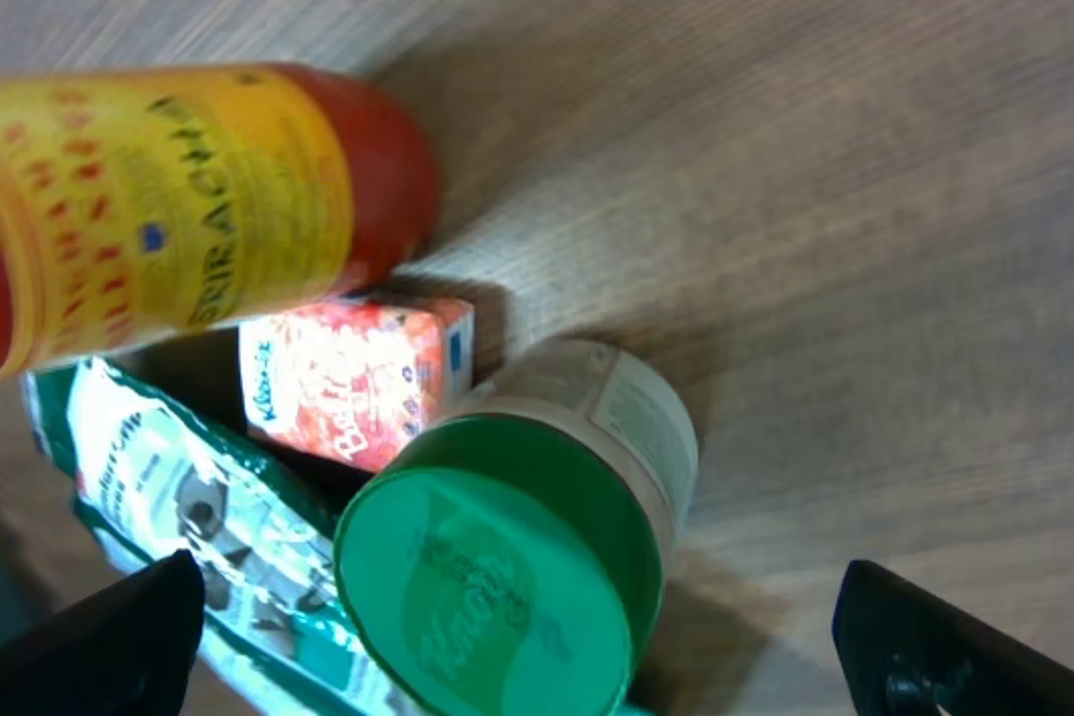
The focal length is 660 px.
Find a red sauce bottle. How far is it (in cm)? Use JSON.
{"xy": [118, 209], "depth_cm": 10.6}
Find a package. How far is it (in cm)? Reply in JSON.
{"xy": [352, 365], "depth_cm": 19.6}
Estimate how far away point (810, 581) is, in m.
0.19
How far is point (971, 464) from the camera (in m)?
0.16
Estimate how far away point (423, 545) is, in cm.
12.9
